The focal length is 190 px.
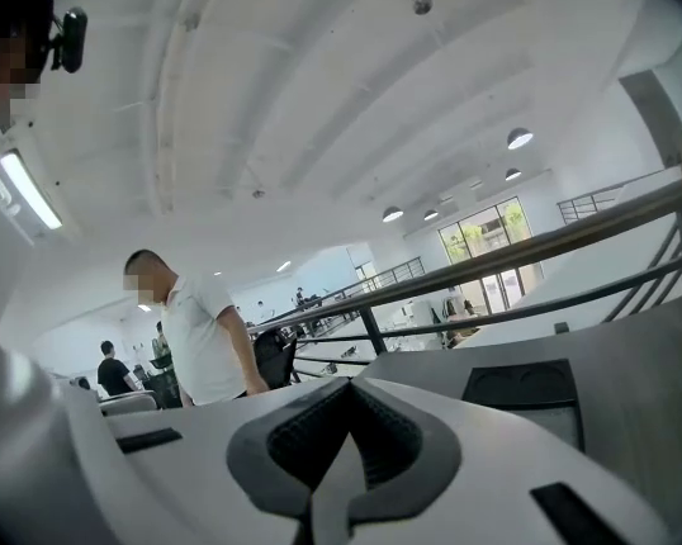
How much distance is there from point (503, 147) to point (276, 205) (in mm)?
7504

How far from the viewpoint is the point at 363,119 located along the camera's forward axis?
133.26 inches

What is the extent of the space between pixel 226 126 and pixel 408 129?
12.614 feet

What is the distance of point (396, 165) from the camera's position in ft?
16.985

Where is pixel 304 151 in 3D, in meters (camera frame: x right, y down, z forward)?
(-0.793, -2.629, 3.820)

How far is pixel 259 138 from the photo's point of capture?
9.112 ft

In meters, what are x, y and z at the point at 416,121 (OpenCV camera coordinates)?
(1.671, -3.504, 3.638)

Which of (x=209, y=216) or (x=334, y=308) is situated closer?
(x=334, y=308)

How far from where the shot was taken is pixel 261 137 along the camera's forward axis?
2838 millimetres

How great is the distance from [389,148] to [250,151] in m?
3.354

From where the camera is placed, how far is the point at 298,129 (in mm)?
3207

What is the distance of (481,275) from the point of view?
0.582 meters

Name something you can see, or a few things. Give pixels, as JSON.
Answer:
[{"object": "dark tray", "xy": [521, 388]}]

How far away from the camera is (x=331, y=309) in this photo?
1.201 meters

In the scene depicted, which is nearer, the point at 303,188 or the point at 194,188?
the point at 194,188

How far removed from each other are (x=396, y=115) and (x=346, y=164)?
169.2 centimetres

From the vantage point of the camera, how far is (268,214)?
4677 mm
